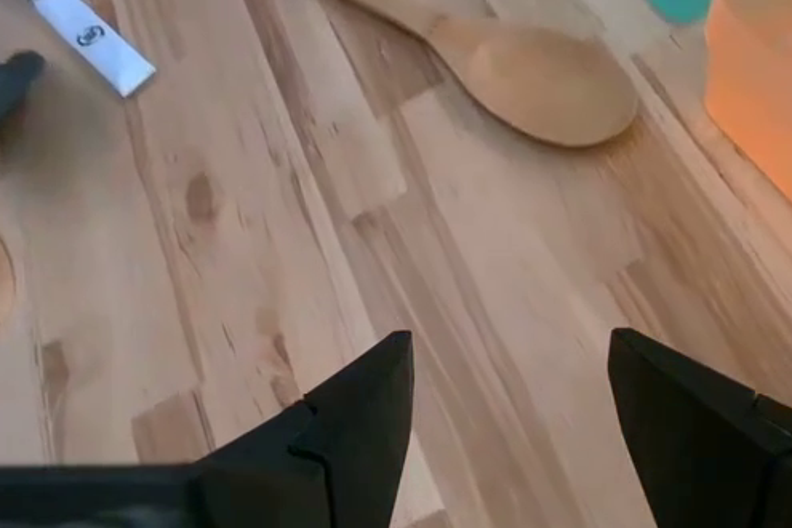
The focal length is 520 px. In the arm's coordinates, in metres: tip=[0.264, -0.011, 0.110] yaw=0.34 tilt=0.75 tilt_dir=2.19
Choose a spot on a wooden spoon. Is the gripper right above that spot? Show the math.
Wooden spoon: at (548, 80)
Going straight down, the gripper lands at: (567, 401)
Gap right in the picture ≈ 0.001 m
Gap up in the picture ≈ 0.158 m
Picture right, in the arm's axes = (cos(yaw), sin(yaw)) = (cos(0.34), sin(0.34)) = (0.943, 0.333)
Picture up, in the arm's axes = (-sin(yaw), cos(yaw)) = (-0.333, 0.943)
Move = gap right · picture right + gap up · picture up = 0.001 · (0.943, 0.333) + 0.158 · (-0.333, 0.943) = (-0.052, 0.149) m
Goal = tip + move = (0.264, -0.011) + (-0.052, 0.149) = (0.212, 0.138) m
Length of the move = √((-0.052)² + 0.149²) = 0.158 m
Lined up (within 0.02 m)? 0.158 ≥ 0.02, so no
